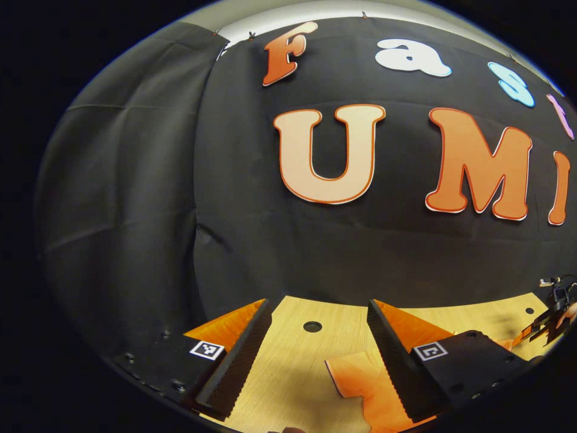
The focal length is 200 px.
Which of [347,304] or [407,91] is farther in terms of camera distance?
[347,304]

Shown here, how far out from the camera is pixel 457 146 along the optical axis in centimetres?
31.1

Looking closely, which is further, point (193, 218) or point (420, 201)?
point (193, 218)

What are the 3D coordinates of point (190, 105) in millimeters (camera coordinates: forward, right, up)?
(535, -387, 462)

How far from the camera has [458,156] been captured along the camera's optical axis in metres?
0.318

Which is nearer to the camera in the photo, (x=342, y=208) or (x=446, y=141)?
(x=446, y=141)

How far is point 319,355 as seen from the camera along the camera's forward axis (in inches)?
14.83

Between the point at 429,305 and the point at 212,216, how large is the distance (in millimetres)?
839

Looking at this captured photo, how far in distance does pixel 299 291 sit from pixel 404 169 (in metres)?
0.597

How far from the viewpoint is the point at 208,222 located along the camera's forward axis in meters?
0.640

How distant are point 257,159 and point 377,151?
0.382 m

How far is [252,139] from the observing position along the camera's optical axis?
60.8 centimetres

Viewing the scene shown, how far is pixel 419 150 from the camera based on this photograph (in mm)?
378

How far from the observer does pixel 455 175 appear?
337 millimetres

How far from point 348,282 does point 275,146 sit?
1.868 ft

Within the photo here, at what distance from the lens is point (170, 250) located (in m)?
0.537

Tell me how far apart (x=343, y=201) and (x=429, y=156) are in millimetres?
281

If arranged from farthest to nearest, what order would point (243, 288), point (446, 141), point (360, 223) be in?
1. point (243, 288)
2. point (360, 223)
3. point (446, 141)

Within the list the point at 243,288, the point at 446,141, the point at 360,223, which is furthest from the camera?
the point at 243,288

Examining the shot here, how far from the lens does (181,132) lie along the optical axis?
1.749 ft

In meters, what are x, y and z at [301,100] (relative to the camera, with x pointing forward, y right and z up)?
(0.509, 0.023, 0.418)

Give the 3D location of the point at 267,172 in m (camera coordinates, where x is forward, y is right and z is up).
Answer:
(0.626, -0.072, 0.164)

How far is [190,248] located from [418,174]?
759mm
